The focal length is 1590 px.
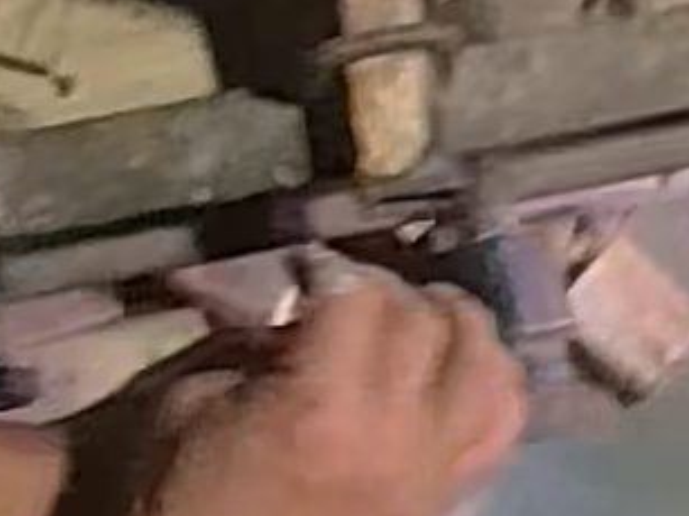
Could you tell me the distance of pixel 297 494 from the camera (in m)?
0.480

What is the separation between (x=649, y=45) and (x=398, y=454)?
36.2 cm

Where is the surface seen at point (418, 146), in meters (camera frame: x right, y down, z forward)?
(0.034, -0.051, 0.727)

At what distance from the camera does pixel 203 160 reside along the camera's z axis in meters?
0.754

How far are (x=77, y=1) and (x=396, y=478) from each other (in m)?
0.437

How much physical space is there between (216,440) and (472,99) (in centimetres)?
34.4

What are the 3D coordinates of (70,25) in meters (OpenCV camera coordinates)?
(-0.145, -0.123, 0.843)

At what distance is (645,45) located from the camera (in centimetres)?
78.4

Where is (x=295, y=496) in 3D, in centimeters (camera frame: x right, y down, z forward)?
(-1.5, 7.1, 48.0)

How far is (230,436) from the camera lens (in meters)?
0.473

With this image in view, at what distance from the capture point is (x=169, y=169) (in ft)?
2.474

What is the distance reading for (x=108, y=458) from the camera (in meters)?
0.530

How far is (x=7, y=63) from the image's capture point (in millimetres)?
832

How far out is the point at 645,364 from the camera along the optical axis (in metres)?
1.479

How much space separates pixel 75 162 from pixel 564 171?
0.927 feet

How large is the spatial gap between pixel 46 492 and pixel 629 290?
1.054 meters

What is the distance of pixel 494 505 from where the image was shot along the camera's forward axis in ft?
5.033
